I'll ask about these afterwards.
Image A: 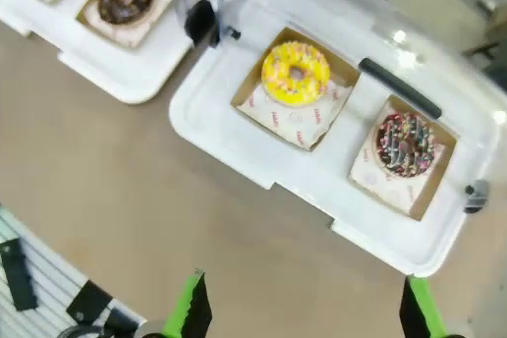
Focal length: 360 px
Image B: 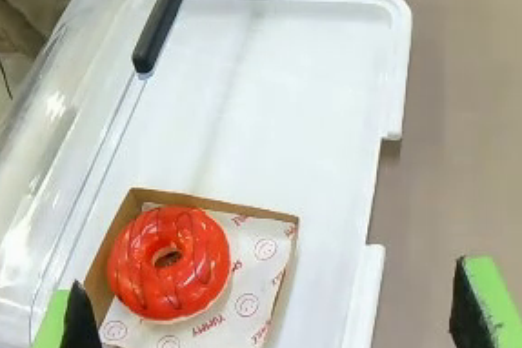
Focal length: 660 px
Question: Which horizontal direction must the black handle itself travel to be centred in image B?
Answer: Right

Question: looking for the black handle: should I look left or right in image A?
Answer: Right

